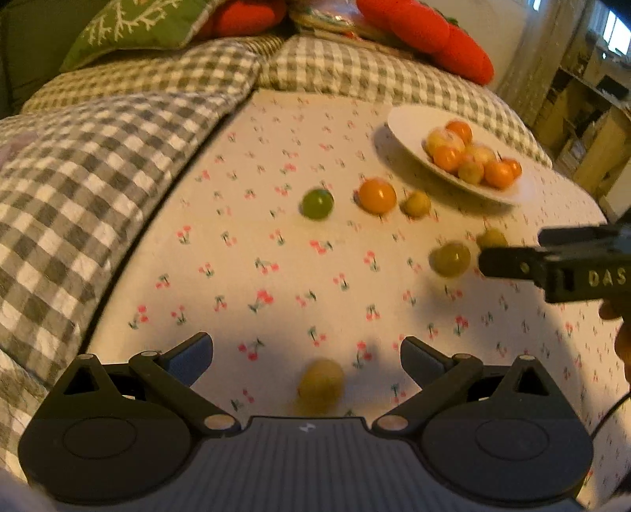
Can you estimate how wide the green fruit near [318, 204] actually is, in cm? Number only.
2.6
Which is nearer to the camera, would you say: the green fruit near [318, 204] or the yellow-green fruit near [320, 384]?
yellow-green fruit
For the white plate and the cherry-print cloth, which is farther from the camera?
white plate
